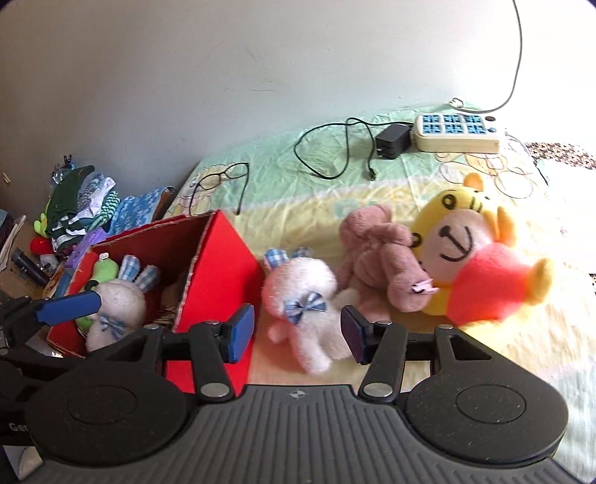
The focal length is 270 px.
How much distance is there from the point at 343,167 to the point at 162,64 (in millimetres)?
523

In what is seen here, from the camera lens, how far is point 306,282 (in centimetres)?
27.2

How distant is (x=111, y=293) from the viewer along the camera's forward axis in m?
0.293

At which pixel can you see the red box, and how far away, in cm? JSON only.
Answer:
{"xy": [219, 268], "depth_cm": 27.7}

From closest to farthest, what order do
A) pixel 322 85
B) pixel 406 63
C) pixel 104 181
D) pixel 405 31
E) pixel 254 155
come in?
1. pixel 405 31
2. pixel 406 63
3. pixel 322 85
4. pixel 254 155
5. pixel 104 181

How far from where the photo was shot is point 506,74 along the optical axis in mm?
408

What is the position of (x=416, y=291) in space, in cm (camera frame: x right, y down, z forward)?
(9.7, 4.2, 21.4)

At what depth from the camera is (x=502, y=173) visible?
34.2 cm

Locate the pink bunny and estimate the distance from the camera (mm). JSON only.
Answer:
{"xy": [305, 302], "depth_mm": 273}

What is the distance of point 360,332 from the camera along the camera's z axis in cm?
9.9

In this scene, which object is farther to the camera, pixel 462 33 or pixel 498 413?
pixel 462 33

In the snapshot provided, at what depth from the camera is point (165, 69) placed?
1.766ft

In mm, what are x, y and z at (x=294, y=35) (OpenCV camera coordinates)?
(-9, -428, 462)

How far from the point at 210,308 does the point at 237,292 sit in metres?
0.055

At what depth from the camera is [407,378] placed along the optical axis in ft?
0.727

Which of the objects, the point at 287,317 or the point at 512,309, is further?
the point at 287,317

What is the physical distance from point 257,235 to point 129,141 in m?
0.633

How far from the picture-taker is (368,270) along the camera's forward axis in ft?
0.899

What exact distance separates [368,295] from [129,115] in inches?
31.90
